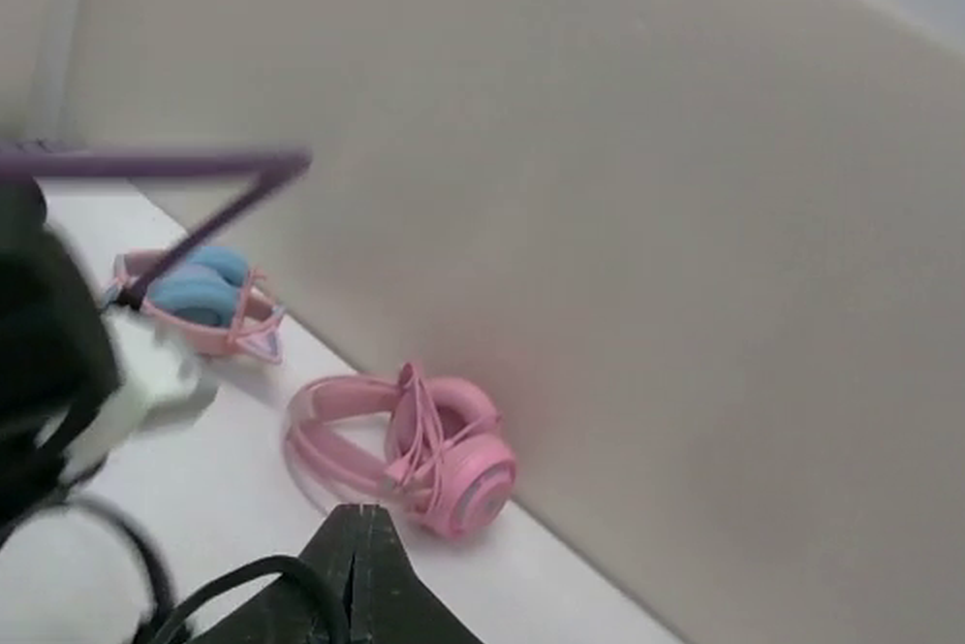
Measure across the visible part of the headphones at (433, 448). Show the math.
Actual size: about 21.1 cm
Endpoints: (303, 388), (512, 485)
Size in pixels = sqrt((512 - 303)^2 + (485 - 388)^2) = 230 px
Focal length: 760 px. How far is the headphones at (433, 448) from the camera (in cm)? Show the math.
Distance = focal length * actual size / size in pixels = 760 * 21.1 / 230 = 69.7 cm
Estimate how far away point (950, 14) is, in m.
0.510
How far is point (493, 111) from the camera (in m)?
0.659
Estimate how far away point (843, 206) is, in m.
0.564
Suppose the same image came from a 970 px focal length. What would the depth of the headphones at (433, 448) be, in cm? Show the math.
Distance = focal length * actual size / size in pixels = 970 * 21.1 / 230 = 89.0 cm
